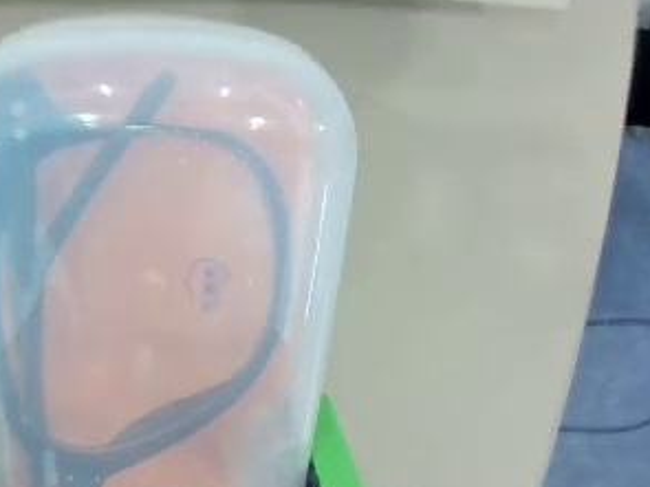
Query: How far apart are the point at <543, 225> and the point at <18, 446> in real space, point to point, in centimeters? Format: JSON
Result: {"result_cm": 28.9}
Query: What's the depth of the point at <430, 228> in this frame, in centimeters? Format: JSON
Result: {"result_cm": 34.1}
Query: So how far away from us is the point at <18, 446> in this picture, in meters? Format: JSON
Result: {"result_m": 0.113}
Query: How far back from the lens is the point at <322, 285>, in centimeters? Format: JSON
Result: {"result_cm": 11.8}
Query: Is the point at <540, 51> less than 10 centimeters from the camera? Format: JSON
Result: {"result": false}
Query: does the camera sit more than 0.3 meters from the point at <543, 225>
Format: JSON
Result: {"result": true}
